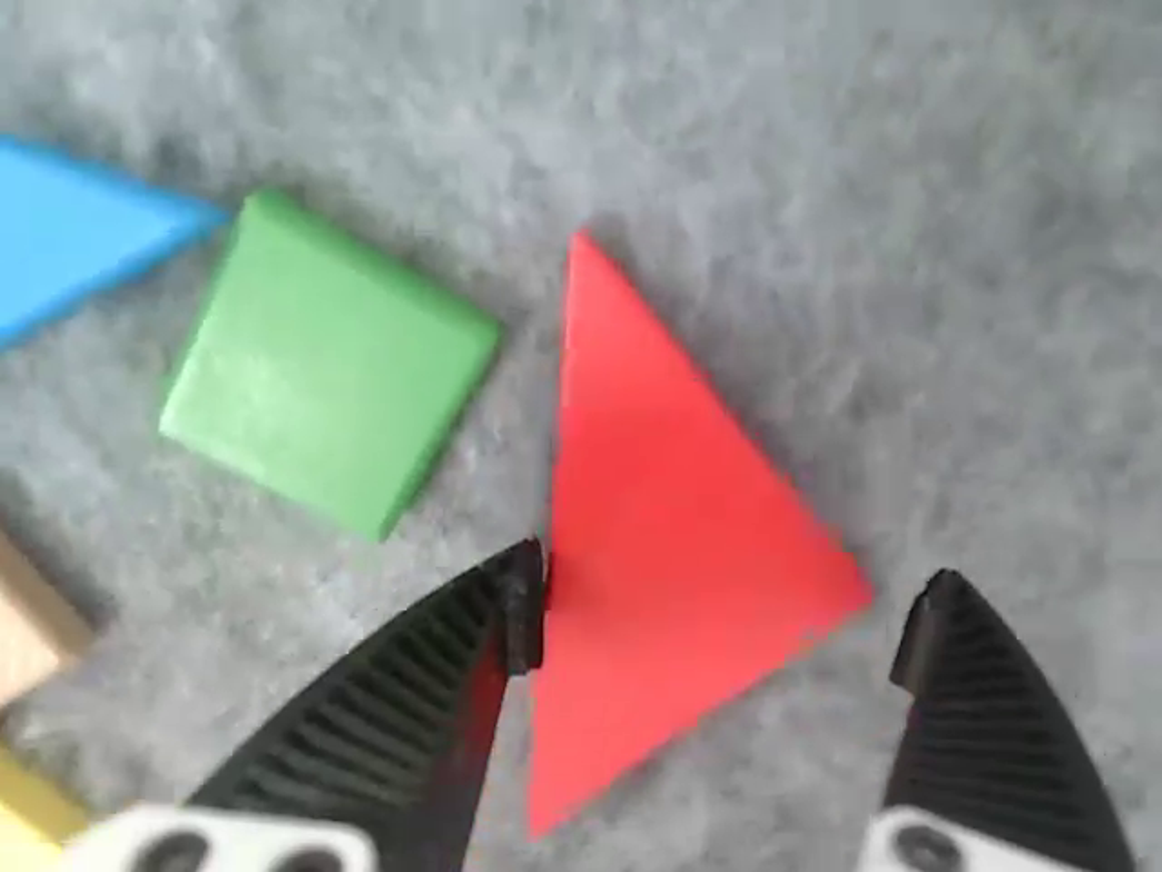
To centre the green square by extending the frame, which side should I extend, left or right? Left
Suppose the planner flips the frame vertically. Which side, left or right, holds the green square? Left
